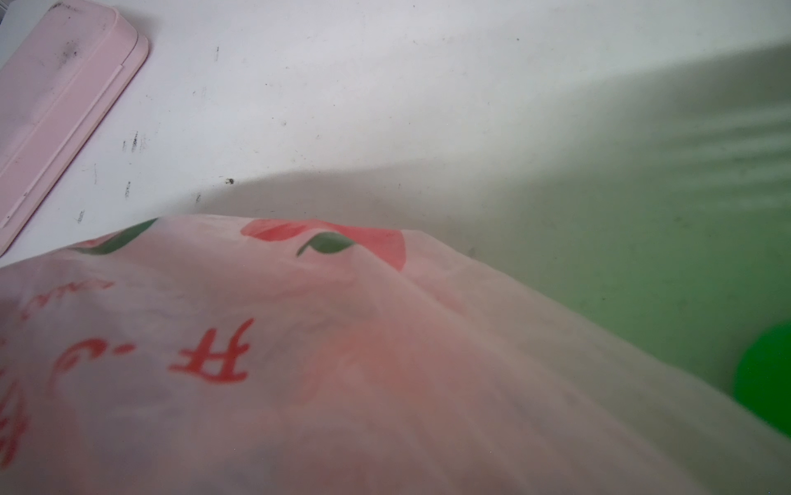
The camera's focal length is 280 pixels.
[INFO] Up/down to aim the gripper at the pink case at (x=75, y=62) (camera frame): up
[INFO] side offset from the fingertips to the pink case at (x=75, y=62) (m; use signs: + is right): -0.227
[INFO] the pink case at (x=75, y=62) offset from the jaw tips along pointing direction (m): 0.174
